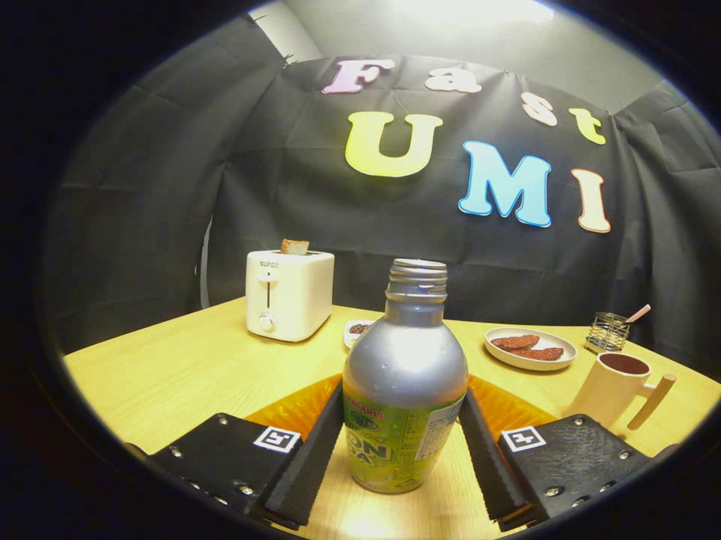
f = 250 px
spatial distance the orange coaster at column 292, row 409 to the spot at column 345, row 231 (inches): 24.1
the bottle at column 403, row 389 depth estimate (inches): 3.4
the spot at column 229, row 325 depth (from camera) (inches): 16.7
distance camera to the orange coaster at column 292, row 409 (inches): 3.8
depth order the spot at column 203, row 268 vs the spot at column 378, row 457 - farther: spot at column 203, row 268
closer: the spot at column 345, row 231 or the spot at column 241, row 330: spot at column 241, row 330
